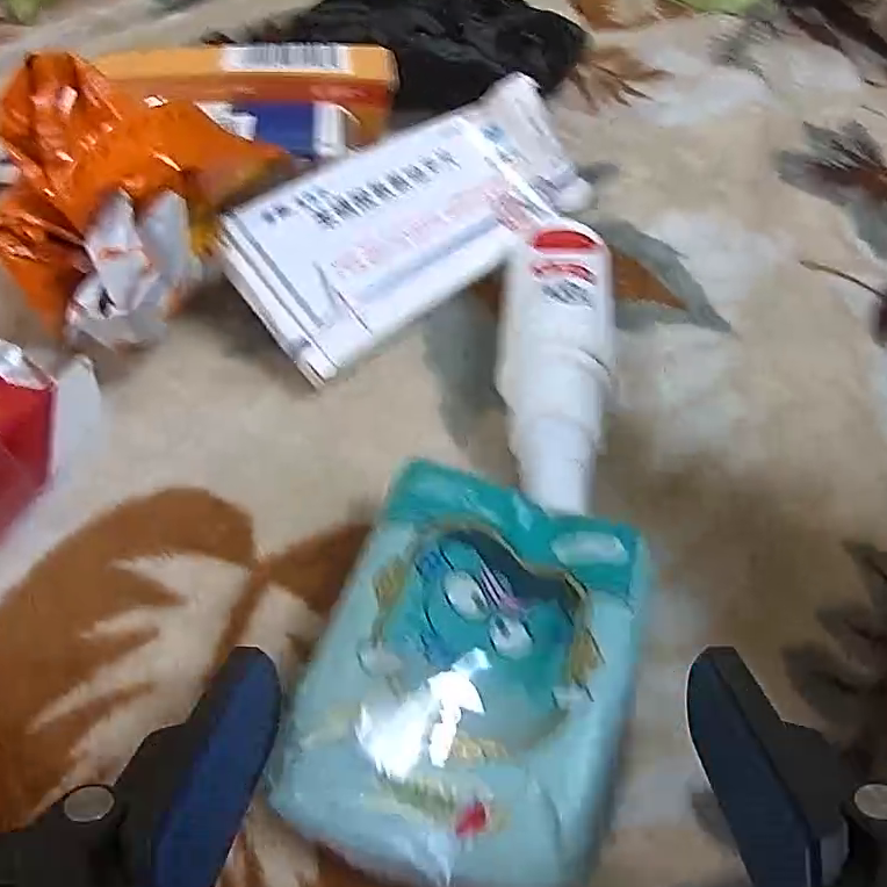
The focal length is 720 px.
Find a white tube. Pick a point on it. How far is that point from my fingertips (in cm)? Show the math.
Where the fingertips would meet: at (484, 657), depth ≈ 13.1 cm
White tube: at (559, 348), depth ≈ 17.4 cm
Forward = object depth - fingertip depth = 17.4 - 13.1 = 4.3 cm
Right of the fingertips ≈ 1.8 cm
Down from the fingertips ≈ -6.5 cm
Straight-line distance = √(forward² + right² + down²) = √(4.3² + 1.8² + (-6.5)²) = 8.0 cm
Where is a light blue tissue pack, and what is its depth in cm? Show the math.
Position in the image: (477, 662)
Opposite edges: (320, 639), (621, 742)
Size in pixels = √((621 - 320)² + (742 - 639)²) = 318 px
Physical size ≈ 5.3 cm
Distance from the camera = focal length · physical size / size in pixels = 720 · 5.3 / 318 = 12.0 cm
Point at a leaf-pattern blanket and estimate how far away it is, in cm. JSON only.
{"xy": [721, 348], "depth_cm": 22.0}
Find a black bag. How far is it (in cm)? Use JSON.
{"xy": [454, 29], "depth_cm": 24.9}
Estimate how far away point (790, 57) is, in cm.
47.0
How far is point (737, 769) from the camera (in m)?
0.091
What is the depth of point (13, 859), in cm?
6.2
